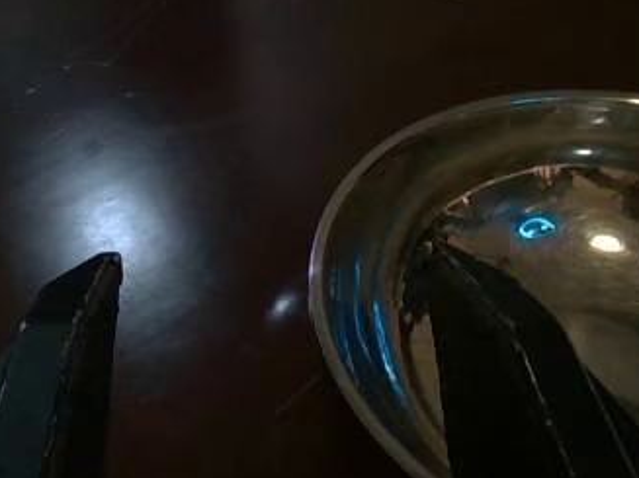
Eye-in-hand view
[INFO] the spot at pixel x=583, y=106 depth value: 28cm.
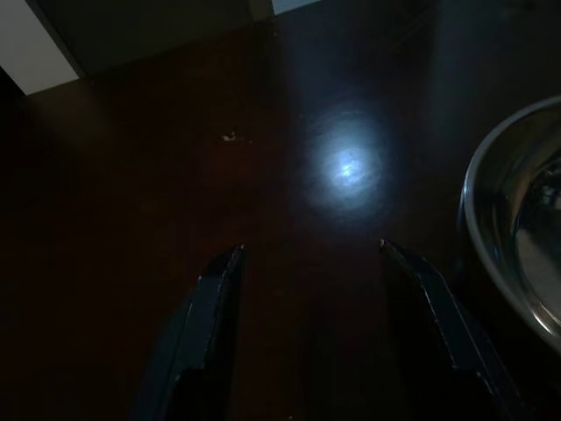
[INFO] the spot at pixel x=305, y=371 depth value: 18cm.
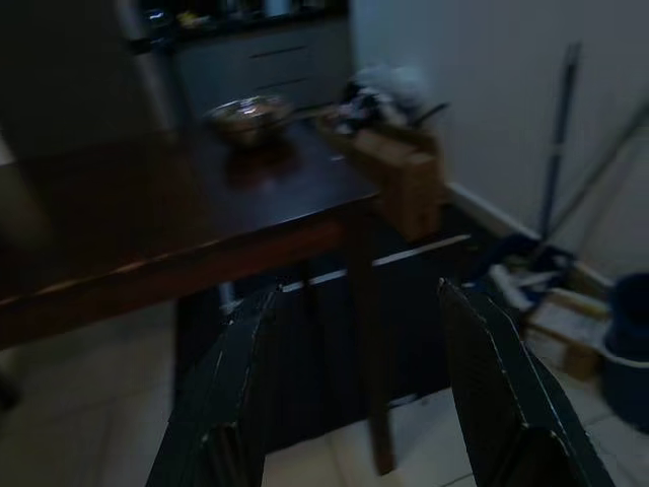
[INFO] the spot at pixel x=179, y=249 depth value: 52cm.
